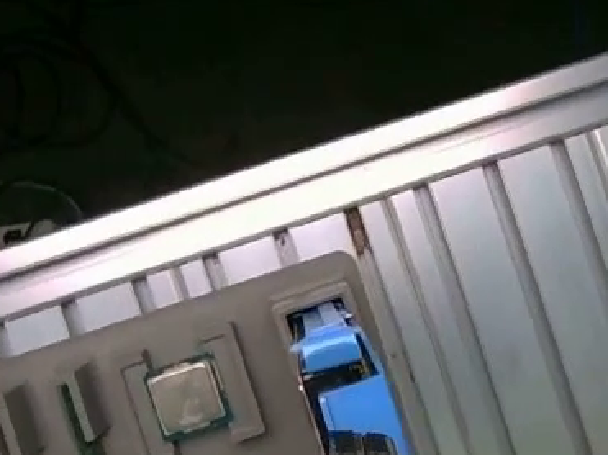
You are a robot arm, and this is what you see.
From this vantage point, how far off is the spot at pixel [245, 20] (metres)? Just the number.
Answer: 1.190
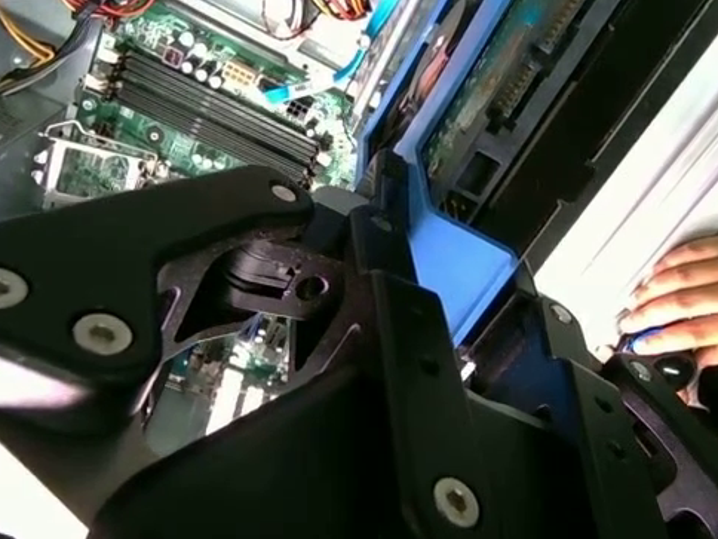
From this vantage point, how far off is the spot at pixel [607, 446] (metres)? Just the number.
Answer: 0.085
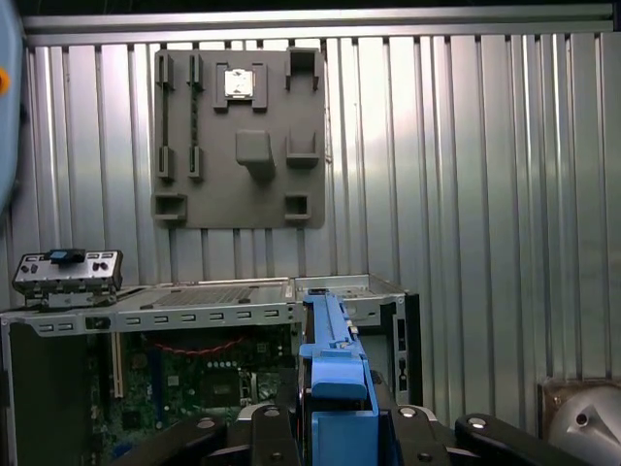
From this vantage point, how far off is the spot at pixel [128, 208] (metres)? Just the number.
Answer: 0.475
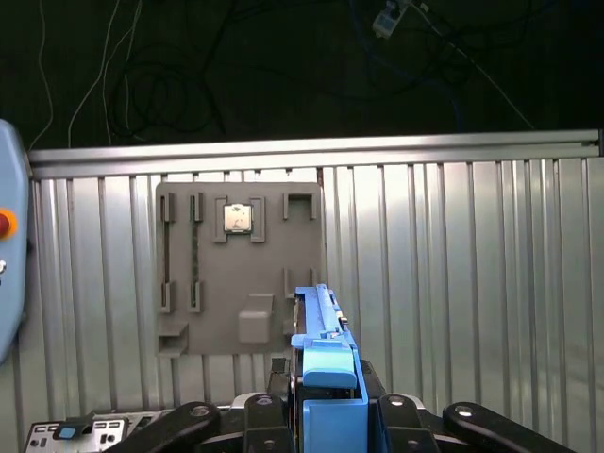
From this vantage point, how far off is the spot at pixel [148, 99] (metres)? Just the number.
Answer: 1.297
